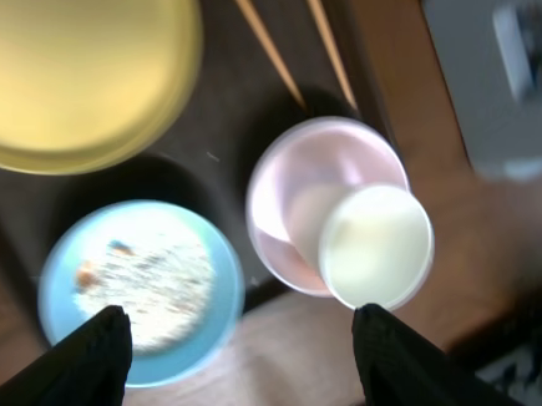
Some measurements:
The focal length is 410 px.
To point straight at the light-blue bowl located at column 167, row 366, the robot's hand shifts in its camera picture down.
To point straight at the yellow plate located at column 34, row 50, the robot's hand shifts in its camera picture up.
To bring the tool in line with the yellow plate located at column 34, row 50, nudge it left.
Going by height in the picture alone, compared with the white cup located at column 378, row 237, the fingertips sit lower.
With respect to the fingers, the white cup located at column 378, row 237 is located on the right.
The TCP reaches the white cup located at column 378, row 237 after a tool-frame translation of 87 mm right, 68 mm down and 140 mm forward.
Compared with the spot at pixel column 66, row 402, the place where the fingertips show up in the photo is higher.
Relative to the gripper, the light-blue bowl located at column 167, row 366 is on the left.
